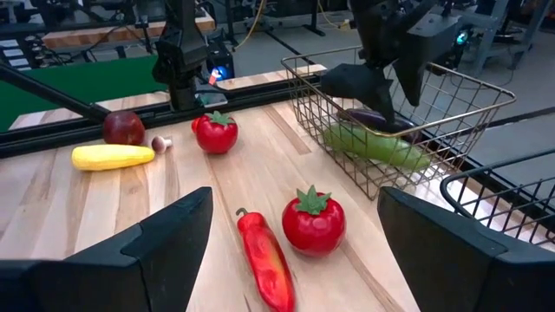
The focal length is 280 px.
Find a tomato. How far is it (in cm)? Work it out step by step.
Location: (313, 217)
Endpoints: (288, 204), (340, 241)
Apparent span = √((340 - 288)² + (241 - 204)²) = 64 px
Physical span ≈ 6.6 cm
Distance = focal length × physical span / apparent span = 280 × 6.6 / 64 = 28.9 cm
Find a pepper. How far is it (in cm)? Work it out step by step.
Location: (263, 250)
Endpoints: (250, 265), (282, 254)
Apparent span = √((282 - 250)² + (265 - 254)²) = 34 px
Physical span ≈ 3.5 cm
Distance = focal length × physical span / apparent span = 280 × 3.5 / 34 = 28.8 cm
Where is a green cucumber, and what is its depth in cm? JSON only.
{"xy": [388, 150], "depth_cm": 40.4}
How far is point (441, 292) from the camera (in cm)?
7.5
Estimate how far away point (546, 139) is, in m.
1.997
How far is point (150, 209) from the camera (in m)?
0.387
